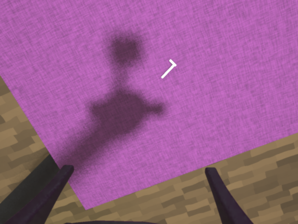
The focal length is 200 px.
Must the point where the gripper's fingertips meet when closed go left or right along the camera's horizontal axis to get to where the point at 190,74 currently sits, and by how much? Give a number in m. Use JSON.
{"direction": "right", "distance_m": 0.087}

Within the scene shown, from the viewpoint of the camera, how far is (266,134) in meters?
0.413

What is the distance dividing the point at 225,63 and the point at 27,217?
1.232 ft

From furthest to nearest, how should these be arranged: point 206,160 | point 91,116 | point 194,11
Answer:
1. point 206,160
2. point 91,116
3. point 194,11

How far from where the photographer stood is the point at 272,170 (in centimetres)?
118.6

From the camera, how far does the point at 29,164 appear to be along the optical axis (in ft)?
3.856

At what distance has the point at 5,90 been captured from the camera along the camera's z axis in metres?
1.049

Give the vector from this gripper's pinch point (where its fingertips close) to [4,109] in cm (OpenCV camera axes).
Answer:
(-78.9, -4.9, 95.1)

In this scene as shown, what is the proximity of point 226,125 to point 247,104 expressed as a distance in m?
0.059

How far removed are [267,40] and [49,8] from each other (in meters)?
0.397

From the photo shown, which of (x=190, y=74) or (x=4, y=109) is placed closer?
(x=190, y=74)

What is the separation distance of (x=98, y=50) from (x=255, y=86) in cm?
31.1

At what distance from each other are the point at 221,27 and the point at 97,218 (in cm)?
135.0

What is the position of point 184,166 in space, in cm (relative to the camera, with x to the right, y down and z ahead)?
(8.0, 12.1, 43.5)

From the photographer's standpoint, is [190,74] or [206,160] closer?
[190,74]

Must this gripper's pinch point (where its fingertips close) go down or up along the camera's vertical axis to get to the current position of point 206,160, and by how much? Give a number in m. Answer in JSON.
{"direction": "down", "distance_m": 0.070}

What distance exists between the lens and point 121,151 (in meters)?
0.425

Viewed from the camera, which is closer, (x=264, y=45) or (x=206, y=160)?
(x=264, y=45)

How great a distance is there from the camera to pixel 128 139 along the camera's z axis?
41.7 cm

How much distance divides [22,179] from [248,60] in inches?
54.19

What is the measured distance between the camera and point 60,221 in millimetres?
1296

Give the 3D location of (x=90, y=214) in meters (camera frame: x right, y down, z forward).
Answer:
(-0.379, 0.669, 1.279)

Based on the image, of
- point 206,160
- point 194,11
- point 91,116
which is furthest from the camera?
point 206,160

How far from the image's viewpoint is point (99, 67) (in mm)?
374

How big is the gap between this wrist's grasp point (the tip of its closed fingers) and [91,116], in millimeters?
297

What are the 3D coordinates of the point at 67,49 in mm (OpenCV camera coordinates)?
(-153, -115, 365)

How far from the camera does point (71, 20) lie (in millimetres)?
351
